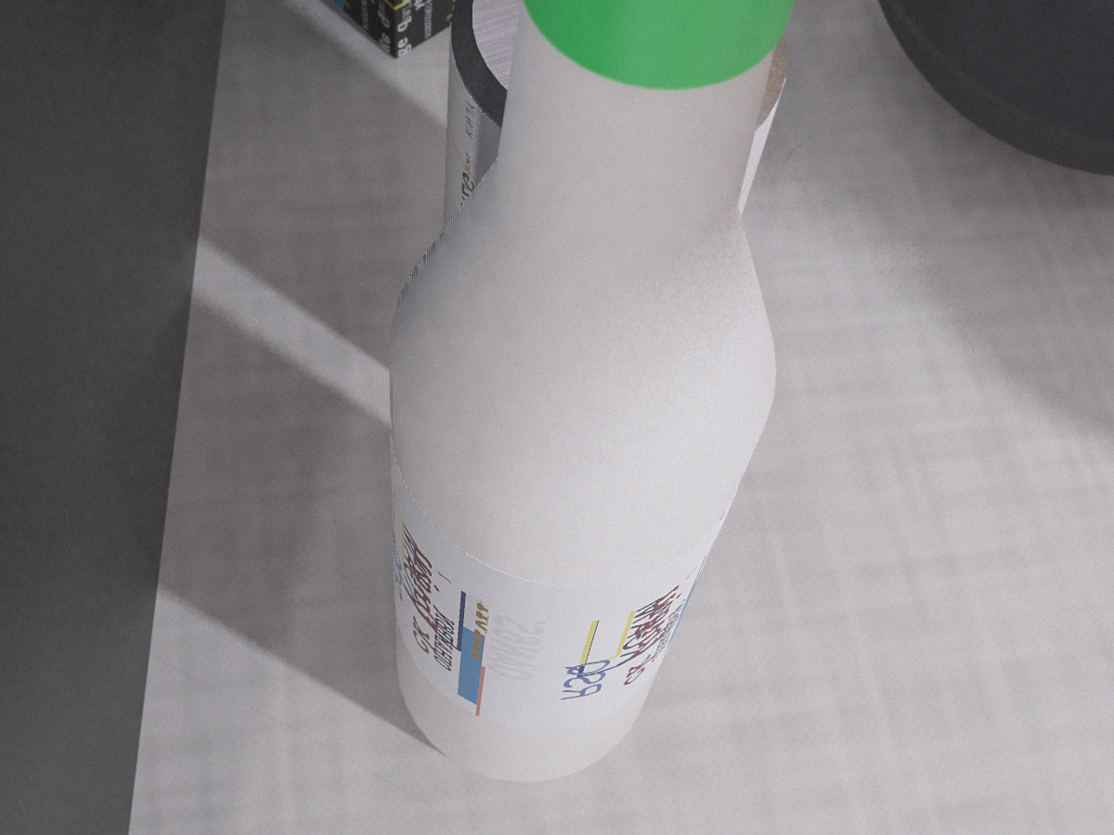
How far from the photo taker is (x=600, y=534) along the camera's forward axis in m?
0.217

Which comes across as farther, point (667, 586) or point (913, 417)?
point (913, 417)

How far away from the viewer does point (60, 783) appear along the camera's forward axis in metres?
0.258

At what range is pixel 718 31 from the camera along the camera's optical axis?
148mm

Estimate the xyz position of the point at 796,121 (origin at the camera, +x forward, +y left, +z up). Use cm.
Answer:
(43.6, -7.1, 8.8)

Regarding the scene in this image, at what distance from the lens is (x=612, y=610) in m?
0.245

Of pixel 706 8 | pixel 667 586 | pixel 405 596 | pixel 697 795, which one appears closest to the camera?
pixel 706 8

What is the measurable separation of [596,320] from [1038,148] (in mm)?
250

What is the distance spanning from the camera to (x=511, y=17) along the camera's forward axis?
0.282 m

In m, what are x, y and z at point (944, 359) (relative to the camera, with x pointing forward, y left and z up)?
(0.399, -0.105, 0.016)

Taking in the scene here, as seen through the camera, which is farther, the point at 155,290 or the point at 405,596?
the point at 155,290

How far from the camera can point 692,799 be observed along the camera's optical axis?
33.5 cm

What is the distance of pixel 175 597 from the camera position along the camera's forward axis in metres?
0.348

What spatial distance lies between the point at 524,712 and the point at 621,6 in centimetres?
17.5

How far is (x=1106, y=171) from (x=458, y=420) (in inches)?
10.15

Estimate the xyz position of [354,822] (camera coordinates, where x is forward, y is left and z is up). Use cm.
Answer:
(32.6, 4.5, -8.9)

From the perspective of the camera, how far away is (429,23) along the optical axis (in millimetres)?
432

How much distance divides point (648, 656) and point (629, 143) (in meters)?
0.143

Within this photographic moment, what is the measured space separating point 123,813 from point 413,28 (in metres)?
0.233

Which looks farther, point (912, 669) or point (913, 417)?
point (913, 417)

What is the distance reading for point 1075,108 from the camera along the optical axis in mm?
443

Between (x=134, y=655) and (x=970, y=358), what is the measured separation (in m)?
0.229

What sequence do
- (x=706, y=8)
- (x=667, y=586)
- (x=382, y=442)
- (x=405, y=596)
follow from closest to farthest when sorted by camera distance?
(x=706, y=8) < (x=667, y=586) < (x=405, y=596) < (x=382, y=442)
